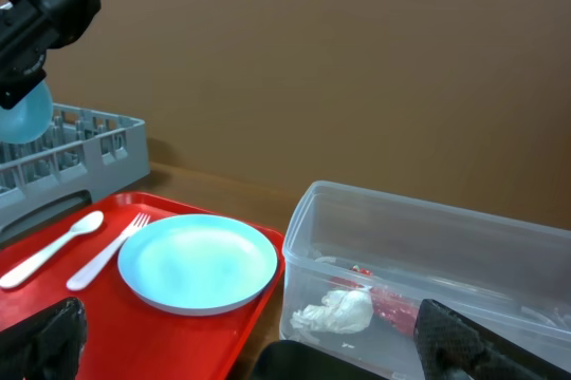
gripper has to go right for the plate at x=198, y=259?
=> no
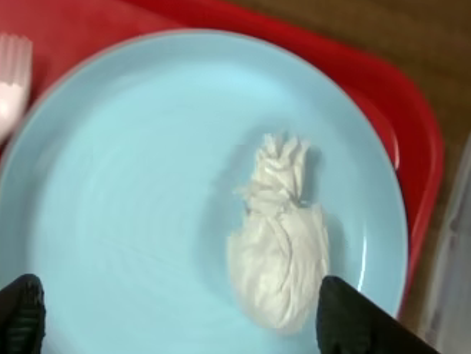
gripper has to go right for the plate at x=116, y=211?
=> no
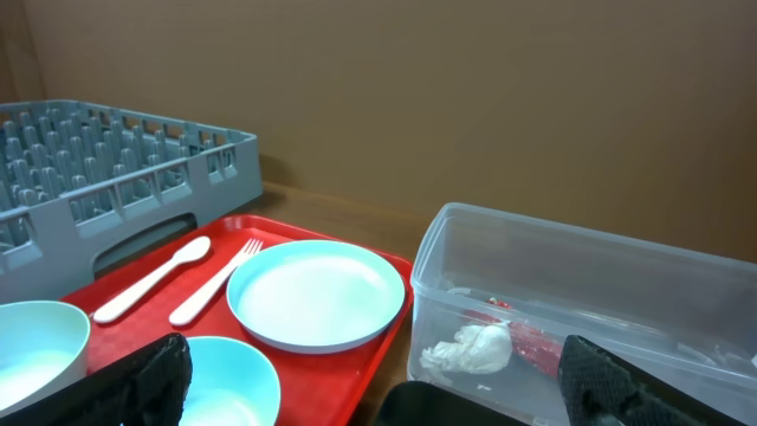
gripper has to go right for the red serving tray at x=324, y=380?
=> no
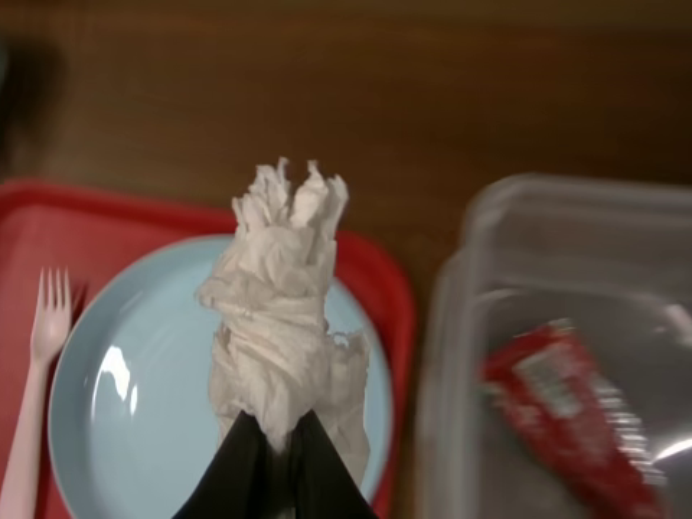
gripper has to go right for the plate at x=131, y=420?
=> no
